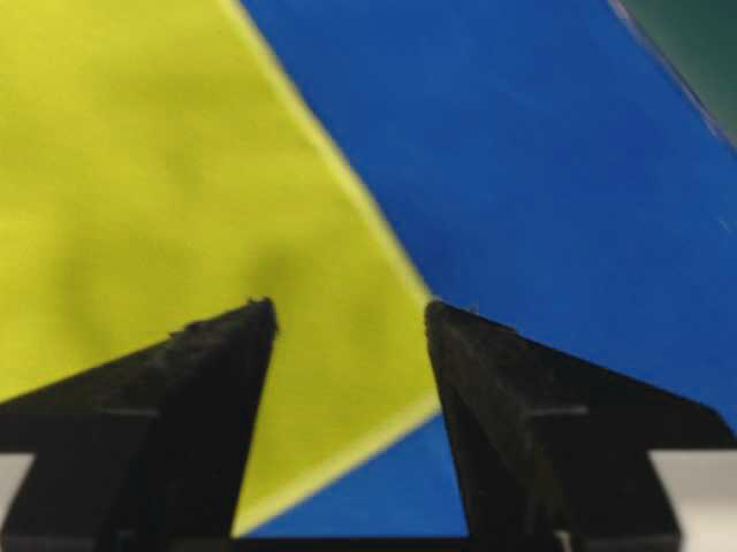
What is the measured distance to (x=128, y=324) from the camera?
0.269 meters

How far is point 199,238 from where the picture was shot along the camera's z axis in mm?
285

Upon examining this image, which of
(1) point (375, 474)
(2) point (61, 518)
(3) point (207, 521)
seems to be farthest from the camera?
(1) point (375, 474)

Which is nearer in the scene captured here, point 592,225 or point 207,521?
point 207,521

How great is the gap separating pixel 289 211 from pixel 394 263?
0.150 ft

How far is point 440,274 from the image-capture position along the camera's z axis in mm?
290

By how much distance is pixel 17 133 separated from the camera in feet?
0.971

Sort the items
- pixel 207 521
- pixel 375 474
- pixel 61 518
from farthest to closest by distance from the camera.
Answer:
pixel 375 474
pixel 207 521
pixel 61 518

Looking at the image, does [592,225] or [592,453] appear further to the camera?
[592,225]

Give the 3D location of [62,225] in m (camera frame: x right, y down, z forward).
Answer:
(-0.113, -0.023, 0.280)

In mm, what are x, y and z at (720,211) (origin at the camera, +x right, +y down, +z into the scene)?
(147, -31, 309)

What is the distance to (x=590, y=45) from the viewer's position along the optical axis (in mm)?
336

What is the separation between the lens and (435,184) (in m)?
0.304

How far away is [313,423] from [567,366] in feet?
0.542

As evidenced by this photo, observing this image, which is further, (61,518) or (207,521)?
(207,521)

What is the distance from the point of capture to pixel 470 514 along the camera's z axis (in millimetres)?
121

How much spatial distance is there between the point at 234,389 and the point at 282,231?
0.174m

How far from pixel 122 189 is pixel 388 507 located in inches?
6.15

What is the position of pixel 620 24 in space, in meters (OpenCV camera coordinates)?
(0.118, -0.120, 0.343)

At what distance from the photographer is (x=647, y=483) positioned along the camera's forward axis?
7.8 centimetres

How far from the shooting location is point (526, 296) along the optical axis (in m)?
0.288

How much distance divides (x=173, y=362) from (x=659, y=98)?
0.287 meters

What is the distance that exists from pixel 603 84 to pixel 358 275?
0.472 feet
